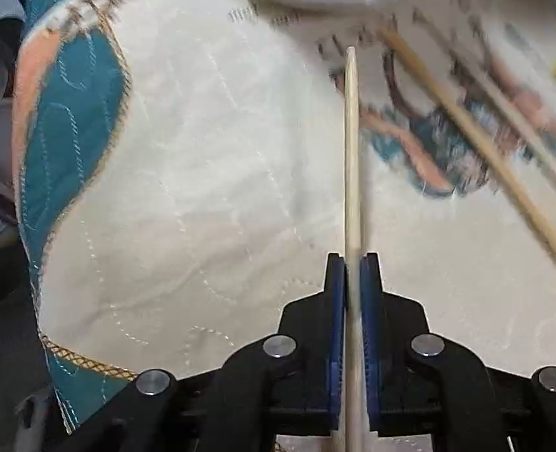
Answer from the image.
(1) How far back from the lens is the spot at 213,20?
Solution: 0.185m.
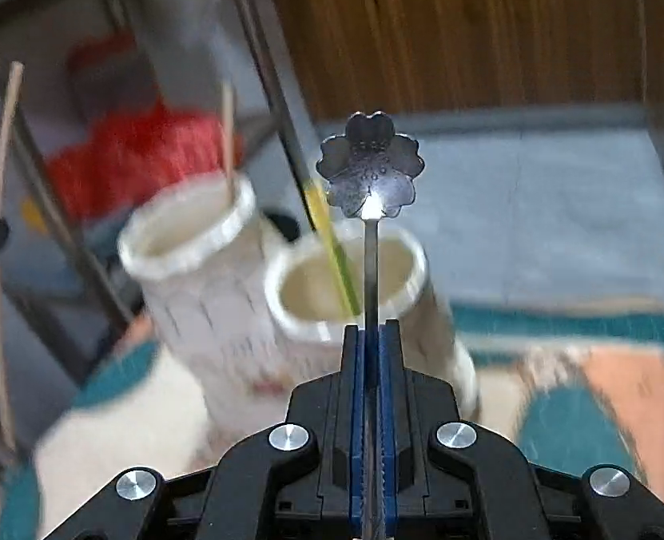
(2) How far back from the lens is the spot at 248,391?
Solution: 0.272m.
